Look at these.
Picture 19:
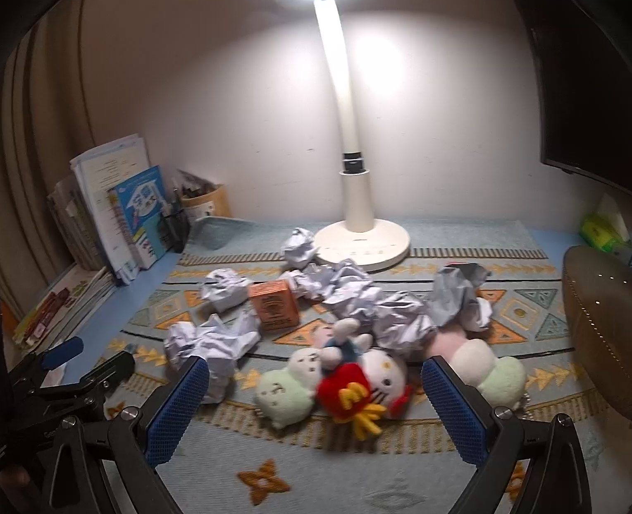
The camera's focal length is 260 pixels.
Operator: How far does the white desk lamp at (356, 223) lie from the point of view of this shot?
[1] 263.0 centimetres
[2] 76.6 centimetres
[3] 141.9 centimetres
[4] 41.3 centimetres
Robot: 4
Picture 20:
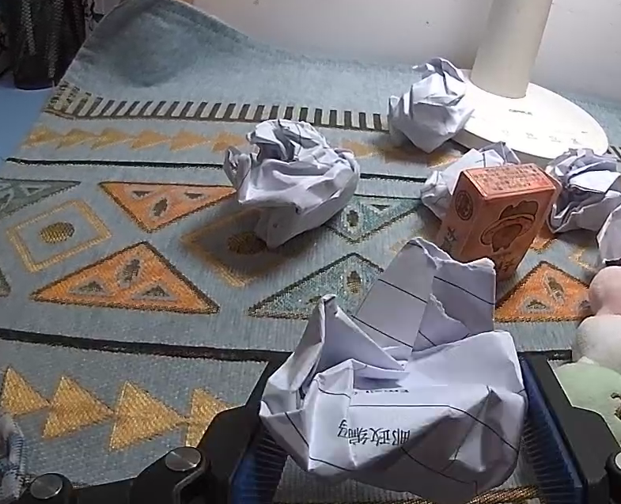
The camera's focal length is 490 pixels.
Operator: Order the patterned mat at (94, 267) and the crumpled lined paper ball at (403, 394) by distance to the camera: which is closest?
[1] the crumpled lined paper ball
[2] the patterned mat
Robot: 1
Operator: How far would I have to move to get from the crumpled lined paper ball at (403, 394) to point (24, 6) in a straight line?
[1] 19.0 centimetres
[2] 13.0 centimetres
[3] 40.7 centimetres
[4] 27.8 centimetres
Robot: 3
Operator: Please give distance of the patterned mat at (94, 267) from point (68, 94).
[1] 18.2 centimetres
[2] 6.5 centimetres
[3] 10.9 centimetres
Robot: 1
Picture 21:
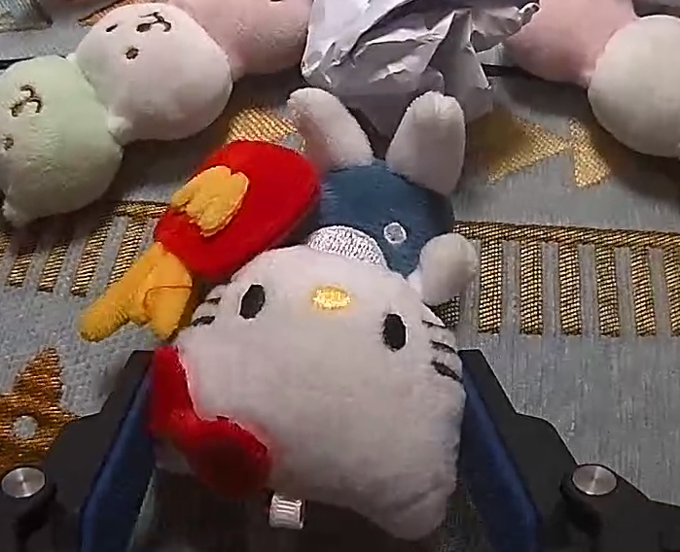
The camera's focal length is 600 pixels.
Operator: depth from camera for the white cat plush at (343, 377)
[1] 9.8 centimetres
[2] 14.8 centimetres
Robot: 1
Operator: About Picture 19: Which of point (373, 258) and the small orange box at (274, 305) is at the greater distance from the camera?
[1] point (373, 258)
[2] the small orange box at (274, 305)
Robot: 1
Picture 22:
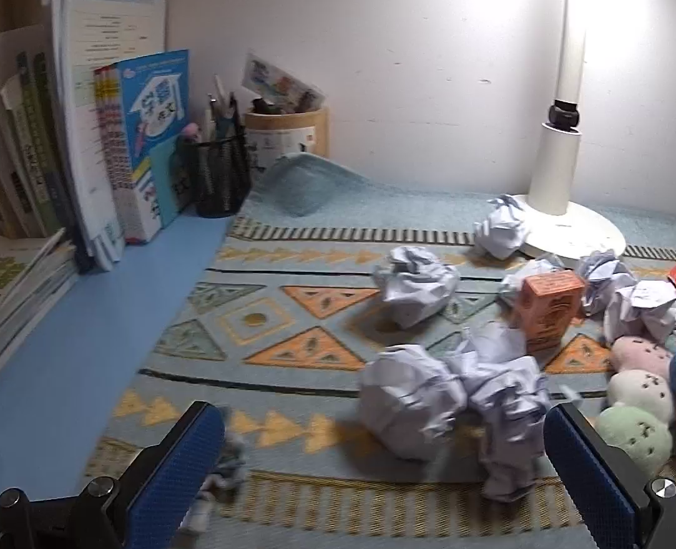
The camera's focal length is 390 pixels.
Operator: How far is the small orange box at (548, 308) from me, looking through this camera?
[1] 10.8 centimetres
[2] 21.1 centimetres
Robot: 2
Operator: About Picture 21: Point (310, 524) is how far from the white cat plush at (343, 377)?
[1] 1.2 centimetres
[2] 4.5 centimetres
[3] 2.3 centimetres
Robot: 2
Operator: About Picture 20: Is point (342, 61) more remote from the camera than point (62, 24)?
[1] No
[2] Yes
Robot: 2
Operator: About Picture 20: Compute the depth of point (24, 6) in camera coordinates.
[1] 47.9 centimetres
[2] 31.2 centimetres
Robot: 2
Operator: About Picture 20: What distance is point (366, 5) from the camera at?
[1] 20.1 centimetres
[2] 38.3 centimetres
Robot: 2
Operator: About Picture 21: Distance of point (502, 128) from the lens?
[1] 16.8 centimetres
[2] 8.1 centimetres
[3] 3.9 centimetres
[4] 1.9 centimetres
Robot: 1
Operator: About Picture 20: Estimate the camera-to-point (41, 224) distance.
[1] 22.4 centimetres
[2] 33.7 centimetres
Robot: 1
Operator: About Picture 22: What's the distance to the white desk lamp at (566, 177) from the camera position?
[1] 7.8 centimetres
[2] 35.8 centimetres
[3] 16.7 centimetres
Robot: 2
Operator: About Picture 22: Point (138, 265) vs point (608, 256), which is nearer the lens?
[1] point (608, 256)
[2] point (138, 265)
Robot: 1
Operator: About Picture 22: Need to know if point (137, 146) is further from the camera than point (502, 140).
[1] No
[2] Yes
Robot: 1
